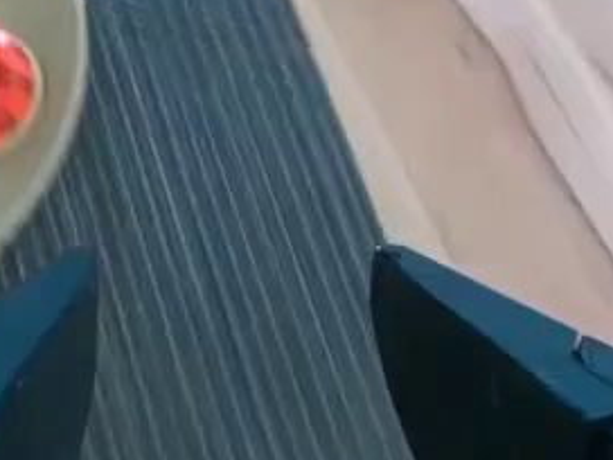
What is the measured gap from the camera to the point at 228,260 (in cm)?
26.2

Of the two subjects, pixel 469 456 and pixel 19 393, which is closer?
pixel 19 393

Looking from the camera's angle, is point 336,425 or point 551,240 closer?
point 336,425

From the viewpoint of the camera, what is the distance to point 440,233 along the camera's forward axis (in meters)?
0.280

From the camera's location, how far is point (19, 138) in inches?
9.39

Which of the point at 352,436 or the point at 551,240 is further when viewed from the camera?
the point at 551,240

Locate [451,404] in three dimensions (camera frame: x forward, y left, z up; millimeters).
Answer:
(90, -16, -20)

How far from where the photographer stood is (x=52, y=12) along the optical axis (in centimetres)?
24.6

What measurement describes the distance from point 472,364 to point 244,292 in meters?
0.180

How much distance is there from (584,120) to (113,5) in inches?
7.36

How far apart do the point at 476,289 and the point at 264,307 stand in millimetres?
170

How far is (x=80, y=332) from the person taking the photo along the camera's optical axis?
0.087 metres

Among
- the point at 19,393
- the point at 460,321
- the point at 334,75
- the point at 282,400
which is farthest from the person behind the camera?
the point at 334,75

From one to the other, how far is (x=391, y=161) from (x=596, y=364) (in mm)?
209

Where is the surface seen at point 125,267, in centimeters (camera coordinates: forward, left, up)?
(25.4, 6.4, -1.3)

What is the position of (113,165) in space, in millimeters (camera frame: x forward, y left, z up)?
(260, 70, 23)

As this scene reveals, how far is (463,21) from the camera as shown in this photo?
0.301 metres

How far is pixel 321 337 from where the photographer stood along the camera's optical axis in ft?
0.861

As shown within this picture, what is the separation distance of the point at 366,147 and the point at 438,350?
195mm

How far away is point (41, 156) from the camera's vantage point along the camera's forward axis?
0.785 ft

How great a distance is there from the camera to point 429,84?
0.292 meters

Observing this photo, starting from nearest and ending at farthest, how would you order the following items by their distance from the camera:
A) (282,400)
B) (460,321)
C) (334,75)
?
1. (460,321)
2. (282,400)
3. (334,75)
